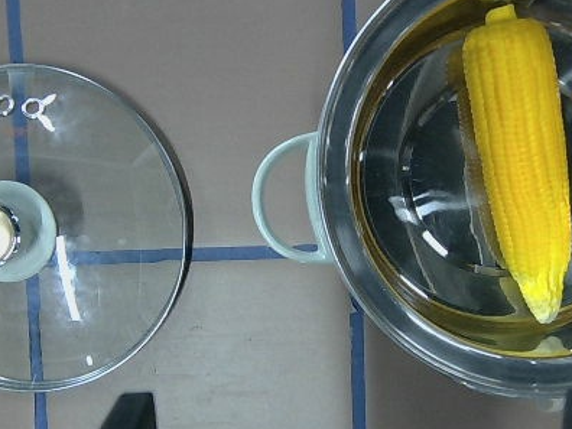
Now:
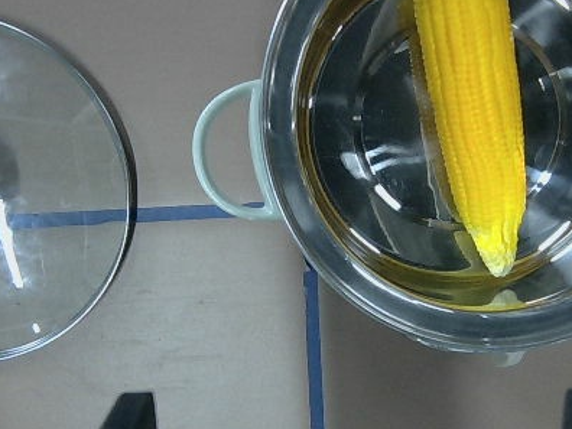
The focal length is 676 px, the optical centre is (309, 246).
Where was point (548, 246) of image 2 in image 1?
out of view
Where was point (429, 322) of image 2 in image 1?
[476, 367]
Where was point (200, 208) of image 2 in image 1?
[253, 249]
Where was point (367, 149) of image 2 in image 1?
[415, 197]
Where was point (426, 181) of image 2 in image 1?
[470, 228]
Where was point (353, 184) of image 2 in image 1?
[401, 230]
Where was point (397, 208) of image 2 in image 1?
[444, 254]
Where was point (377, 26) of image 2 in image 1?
[427, 81]
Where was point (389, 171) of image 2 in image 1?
[437, 218]
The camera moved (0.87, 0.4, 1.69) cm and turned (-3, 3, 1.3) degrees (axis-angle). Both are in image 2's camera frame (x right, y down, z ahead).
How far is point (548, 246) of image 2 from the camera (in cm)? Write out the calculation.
Same point in image 1: out of view, so can't triangulate
Depth by eye ≈ 41.6 cm
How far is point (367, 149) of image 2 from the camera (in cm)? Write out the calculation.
Same point in image 1: (415, 197)
Lens distortion: small
Without the rotation = (415, 197) rotated by (3, -3, -1.3) degrees = (378, 160)
Disparity in x = 378 - 367 = 11 px
Pixels from centre = 378 - 309 = 69 px
Depth = (focal length * move right - pixels from centre * move ahead) / disparity = (676 * 0.87 - 69 * 1.69) / 11 = (588.12 - 116.61) / 11 = 471.51 / 11 = 42.9 cm
